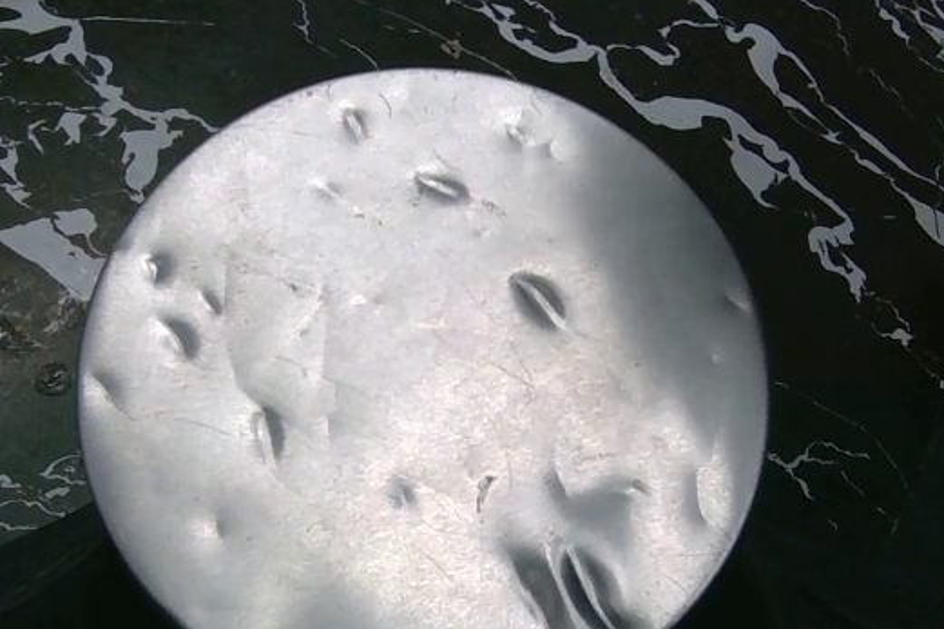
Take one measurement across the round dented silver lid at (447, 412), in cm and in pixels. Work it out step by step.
Real span ≈ 7.9 cm
Edge pixels: (152, 197), (698, 595)
Apparent span = sqrt((698 - 152)^2 + (595 - 197)^2) = 676 px
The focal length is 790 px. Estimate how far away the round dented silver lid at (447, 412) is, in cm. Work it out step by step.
Distance from the camera = focal length * real span / apparent span = 790 * 7.9 / 676 = 9.2 cm
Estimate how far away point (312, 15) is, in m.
0.20
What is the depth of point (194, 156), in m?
0.10
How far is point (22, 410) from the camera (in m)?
0.15
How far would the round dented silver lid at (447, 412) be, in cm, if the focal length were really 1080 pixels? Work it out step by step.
Distance from the camera = focal length * real span / apparent span = 1080 * 7.9 / 676 = 12.6 cm
